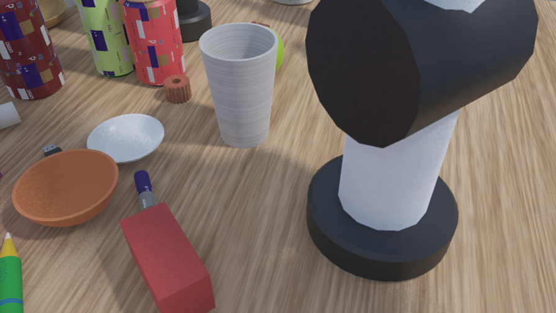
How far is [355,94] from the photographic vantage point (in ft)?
0.900

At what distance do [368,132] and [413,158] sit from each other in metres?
0.047

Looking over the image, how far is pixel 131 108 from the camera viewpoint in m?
0.535

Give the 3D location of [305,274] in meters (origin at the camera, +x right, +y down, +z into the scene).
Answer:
(0.023, 0.096, 0.368)

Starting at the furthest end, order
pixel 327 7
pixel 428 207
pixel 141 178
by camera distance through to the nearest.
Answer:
pixel 141 178 → pixel 428 207 → pixel 327 7

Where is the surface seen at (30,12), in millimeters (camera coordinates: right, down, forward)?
(-269, -157, 491)

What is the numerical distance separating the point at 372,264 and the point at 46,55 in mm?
435

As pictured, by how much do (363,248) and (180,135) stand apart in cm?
25.0

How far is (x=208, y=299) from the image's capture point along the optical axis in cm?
33.4

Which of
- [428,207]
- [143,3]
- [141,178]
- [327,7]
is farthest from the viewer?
[143,3]

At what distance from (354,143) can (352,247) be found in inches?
3.27

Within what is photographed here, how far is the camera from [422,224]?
36.2cm

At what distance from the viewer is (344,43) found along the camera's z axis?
26.4cm

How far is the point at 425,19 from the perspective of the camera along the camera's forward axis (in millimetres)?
230

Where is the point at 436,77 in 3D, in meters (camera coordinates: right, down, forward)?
(0.082, -0.041, 0.235)

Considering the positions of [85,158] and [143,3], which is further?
[143,3]

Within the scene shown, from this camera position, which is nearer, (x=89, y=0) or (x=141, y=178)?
(x=141, y=178)

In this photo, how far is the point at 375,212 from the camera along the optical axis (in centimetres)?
34.6

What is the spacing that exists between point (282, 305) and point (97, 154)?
0.748ft

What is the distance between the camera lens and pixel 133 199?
0.429 m

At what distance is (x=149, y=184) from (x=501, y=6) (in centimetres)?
32.2

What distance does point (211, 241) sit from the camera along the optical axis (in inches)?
15.45
